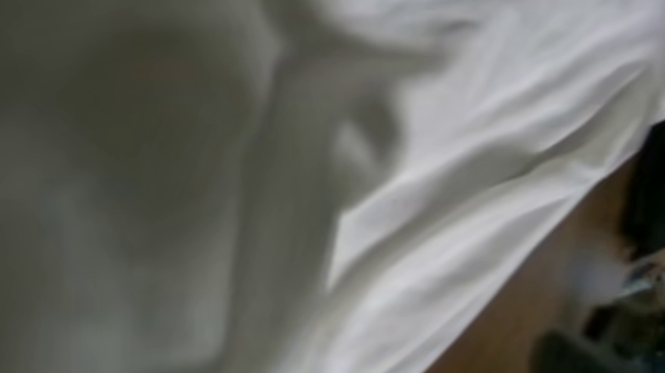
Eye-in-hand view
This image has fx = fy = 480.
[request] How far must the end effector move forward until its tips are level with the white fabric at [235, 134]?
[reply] 0.029 metres
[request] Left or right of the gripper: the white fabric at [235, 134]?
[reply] left
